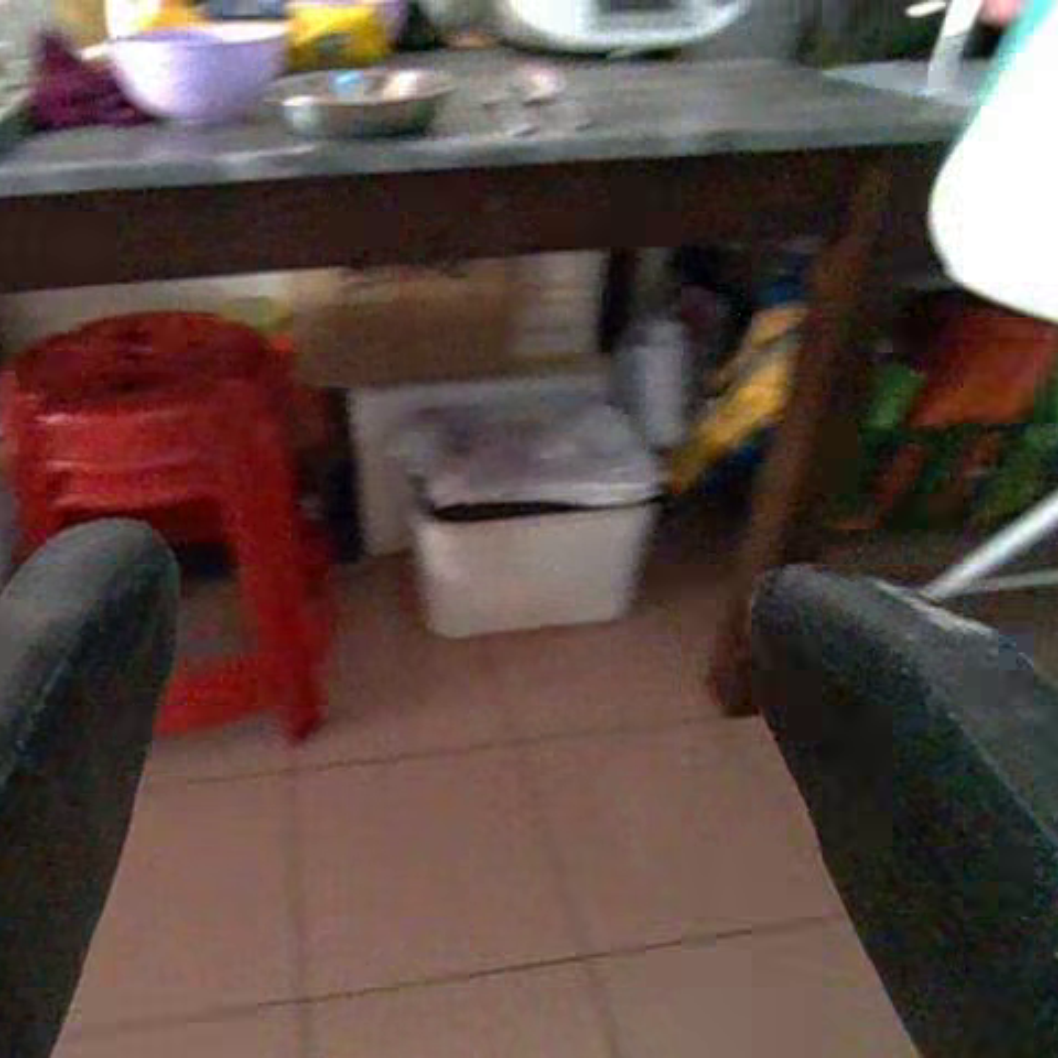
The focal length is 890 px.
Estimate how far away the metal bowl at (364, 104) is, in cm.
65.6
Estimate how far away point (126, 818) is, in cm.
8.7
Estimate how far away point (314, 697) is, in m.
1.10
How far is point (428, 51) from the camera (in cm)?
102.8
